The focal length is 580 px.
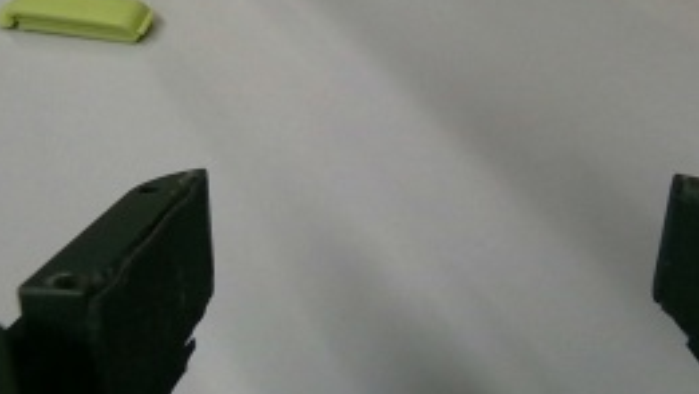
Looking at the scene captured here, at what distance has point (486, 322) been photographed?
5.59 inches

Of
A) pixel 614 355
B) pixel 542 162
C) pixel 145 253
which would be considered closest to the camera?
pixel 145 253

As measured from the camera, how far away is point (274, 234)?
16.5cm

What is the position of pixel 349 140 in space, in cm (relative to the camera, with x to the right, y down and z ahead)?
(0.0, -1.7, 17.6)

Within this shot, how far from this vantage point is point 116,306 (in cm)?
6.2

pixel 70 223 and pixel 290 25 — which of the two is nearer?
pixel 70 223

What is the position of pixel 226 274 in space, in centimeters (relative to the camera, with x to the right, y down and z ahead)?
(-3.3, 2.1, 16.1)

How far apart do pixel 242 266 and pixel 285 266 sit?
0.47 inches

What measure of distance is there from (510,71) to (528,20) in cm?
2.3

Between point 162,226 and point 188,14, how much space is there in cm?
16.7

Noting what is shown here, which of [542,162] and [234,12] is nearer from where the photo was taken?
[542,162]

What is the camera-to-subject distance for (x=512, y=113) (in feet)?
0.558

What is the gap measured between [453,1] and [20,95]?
0.516ft

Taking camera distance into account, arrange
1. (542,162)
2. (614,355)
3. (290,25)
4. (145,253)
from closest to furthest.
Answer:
(145,253)
(614,355)
(542,162)
(290,25)

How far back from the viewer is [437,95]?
17.8 centimetres

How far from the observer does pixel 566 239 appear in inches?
5.84

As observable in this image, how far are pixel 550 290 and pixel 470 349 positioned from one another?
0.025m

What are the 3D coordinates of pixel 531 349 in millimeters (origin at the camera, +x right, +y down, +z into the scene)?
(43, 36, 137)

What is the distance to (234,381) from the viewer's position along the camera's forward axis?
0.147 m

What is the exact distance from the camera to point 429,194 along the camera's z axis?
16.2cm

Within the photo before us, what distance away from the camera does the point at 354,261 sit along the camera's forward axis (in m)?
0.156

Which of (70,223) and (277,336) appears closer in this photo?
(277,336)

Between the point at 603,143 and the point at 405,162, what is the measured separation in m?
0.056
